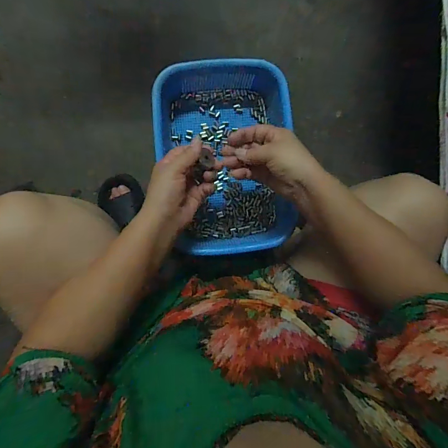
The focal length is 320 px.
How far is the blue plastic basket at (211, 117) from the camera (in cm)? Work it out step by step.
Endpoints: (224, 58), (224, 255)
Actual span ≈ 31.9 cm
Apparent span = 255 − 58 = 197 px
Depth = focal length × actual span ÷ apparent span = 320 × 31.9 ÷ 197 = 51.8 cm
